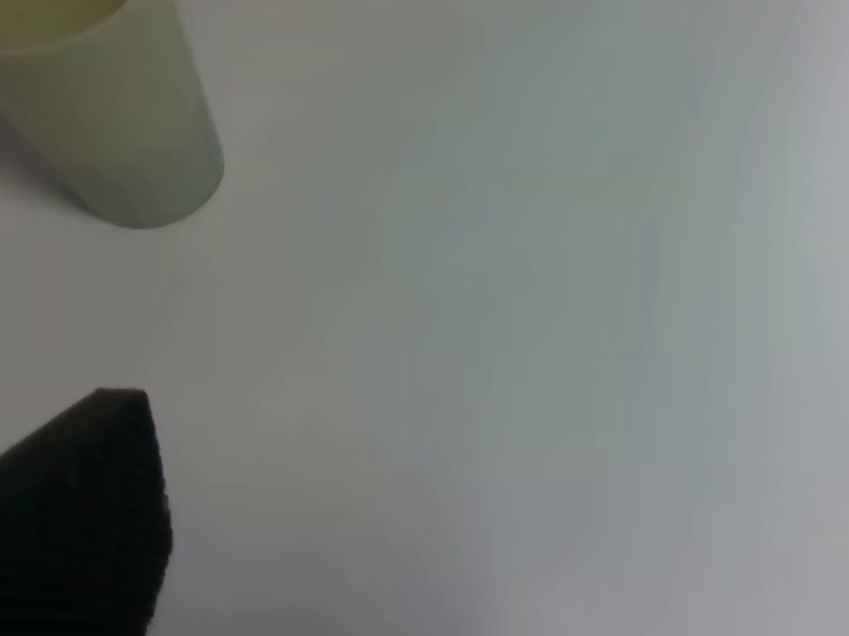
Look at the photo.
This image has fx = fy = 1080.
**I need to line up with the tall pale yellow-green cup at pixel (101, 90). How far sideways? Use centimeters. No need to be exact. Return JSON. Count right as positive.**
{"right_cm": -15}

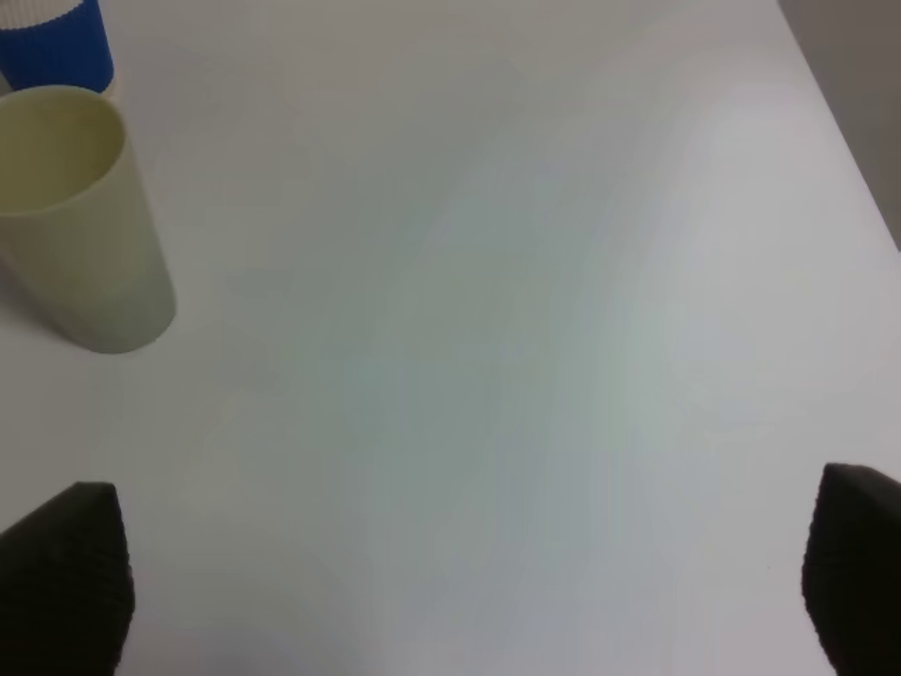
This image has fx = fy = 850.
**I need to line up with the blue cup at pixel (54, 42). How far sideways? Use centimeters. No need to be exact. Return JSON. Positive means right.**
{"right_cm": -21}

